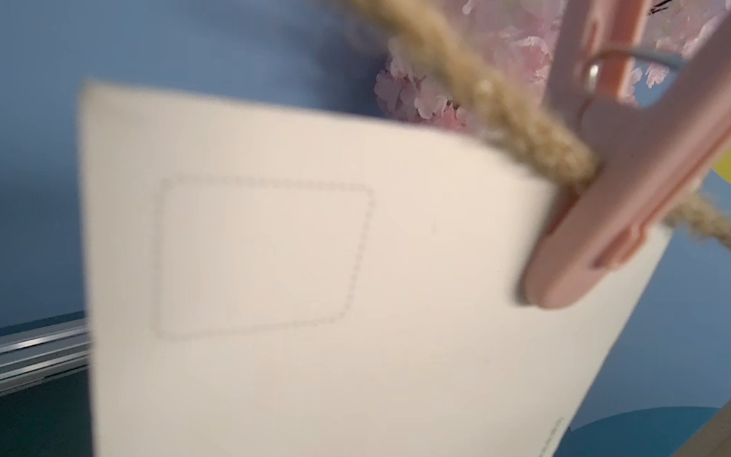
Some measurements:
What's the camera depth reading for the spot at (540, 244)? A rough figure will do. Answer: 3 inches.
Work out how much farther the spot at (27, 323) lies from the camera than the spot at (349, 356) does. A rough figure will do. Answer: 15 inches.
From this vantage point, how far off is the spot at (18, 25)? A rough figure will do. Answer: 12 inches.
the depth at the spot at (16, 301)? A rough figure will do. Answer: 16 inches.
